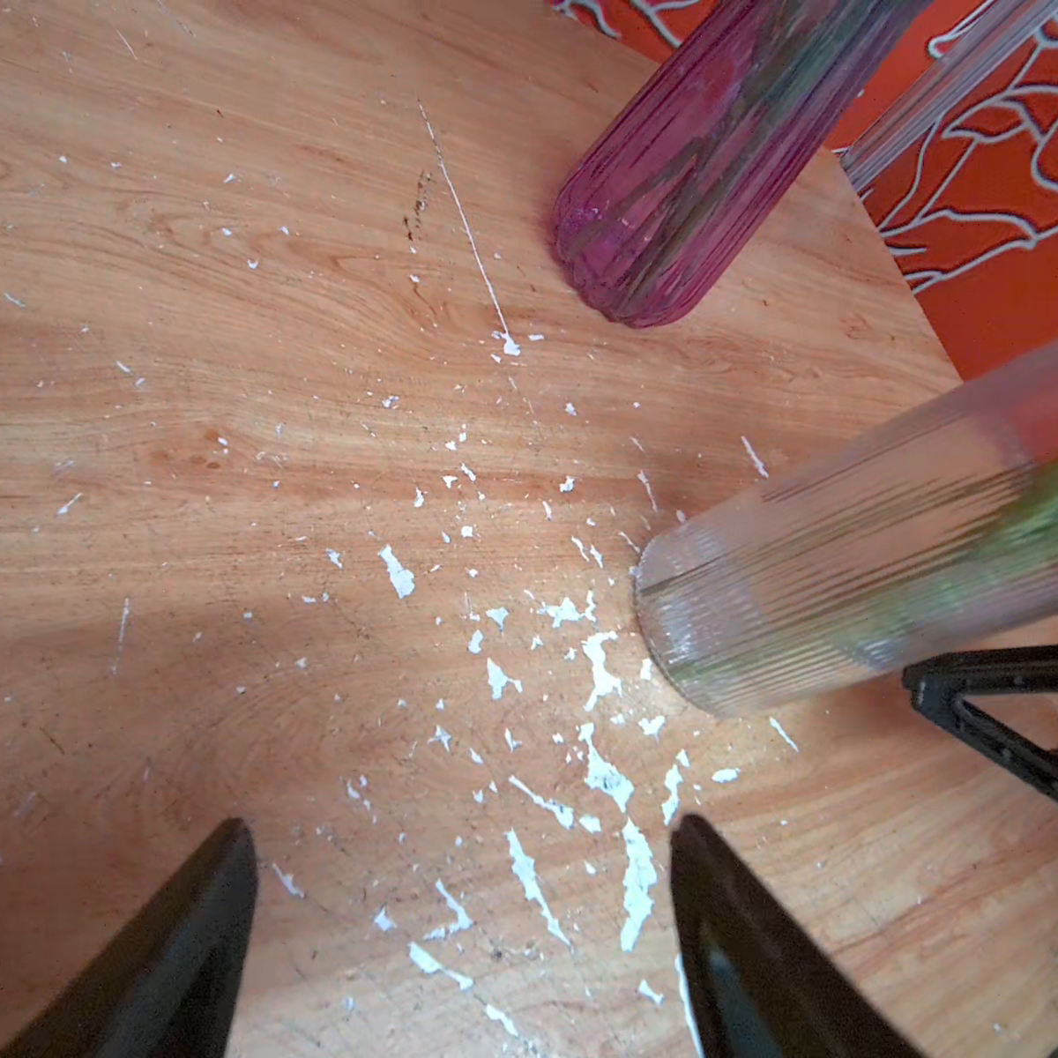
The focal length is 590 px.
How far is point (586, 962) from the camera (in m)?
0.200
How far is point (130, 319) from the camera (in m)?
0.223
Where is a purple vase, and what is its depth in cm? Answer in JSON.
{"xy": [665, 200], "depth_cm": 30.2}
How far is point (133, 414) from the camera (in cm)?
20.9
